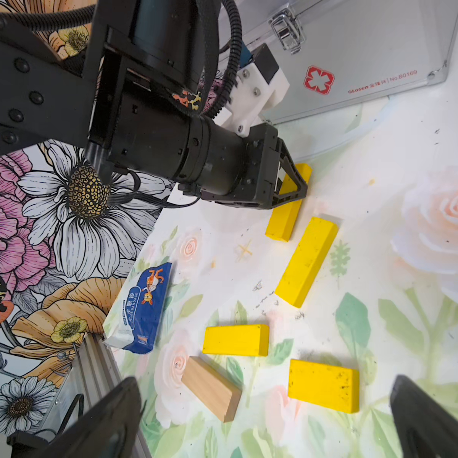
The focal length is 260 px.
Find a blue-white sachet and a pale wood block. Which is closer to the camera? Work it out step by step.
Blue-white sachet: pixel (143, 310), depth ≈ 42.5 cm
Pale wood block: pixel (212, 386), depth ≈ 29.3 cm
Depths: 29.3 < 42.5
Closer: pale wood block
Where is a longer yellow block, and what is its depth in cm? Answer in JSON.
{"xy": [307, 265], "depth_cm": 27.2}
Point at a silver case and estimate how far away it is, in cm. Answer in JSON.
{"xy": [361, 51], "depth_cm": 26.8}
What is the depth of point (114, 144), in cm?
17.5
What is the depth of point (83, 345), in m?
0.586
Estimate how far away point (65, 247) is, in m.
0.543
